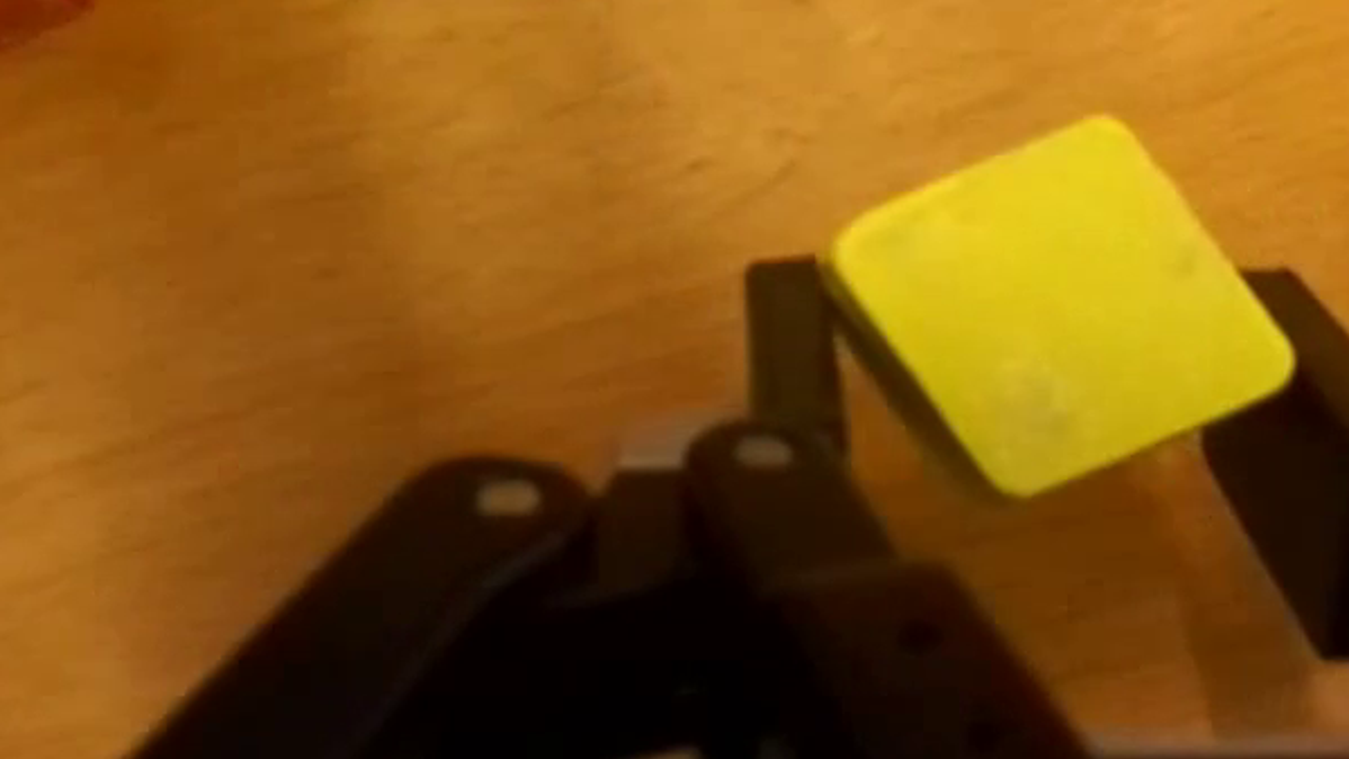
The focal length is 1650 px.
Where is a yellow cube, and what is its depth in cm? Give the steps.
Position in the image: (1048, 293)
Edge pixels: (960, 174), (1154, 442)
Size in the image = sqrt((1154 - 960)**2 + (442 - 174)**2) = 331 px
Actual size ~ 3.1 cm
Distance = focal length * actual size / size in the image = 1650 * 3.1 / 331 = 15.5 cm
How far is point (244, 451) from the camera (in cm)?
21.1
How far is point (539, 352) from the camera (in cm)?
21.2
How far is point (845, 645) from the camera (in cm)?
9.4
